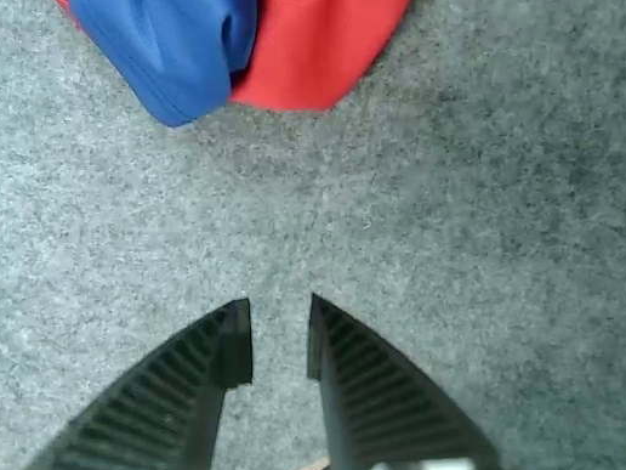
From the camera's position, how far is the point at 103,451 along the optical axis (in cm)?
8.4

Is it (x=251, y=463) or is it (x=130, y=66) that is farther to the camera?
(x=251, y=463)

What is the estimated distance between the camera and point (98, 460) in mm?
82

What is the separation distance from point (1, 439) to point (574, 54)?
0.975 ft

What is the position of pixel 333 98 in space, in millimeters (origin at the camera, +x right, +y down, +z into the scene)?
(7, -51, 203)

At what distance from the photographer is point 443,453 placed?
0.085 metres

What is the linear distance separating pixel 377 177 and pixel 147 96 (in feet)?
0.313

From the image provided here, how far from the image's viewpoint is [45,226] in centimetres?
23.4

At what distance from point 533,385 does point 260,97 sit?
16.2 centimetres

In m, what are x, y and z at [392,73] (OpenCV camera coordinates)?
(0.031, -0.064, 0.217)

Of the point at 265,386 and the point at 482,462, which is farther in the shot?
the point at 265,386

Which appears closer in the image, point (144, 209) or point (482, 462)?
point (482, 462)

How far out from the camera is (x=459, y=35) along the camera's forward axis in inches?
8.43

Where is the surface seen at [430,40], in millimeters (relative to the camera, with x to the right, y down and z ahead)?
(45, -75, 215)

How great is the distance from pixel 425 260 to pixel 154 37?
0.133 meters

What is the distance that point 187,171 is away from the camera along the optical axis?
227 mm

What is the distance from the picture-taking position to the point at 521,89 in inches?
8.54

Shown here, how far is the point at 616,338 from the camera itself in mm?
231

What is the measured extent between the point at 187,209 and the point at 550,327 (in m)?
0.157

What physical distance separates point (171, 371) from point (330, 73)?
12.3 centimetres

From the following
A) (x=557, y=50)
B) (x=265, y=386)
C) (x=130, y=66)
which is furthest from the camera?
(x=265, y=386)

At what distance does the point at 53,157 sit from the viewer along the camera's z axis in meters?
0.228

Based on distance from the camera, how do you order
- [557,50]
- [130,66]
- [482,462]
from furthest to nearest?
[557,50]
[130,66]
[482,462]
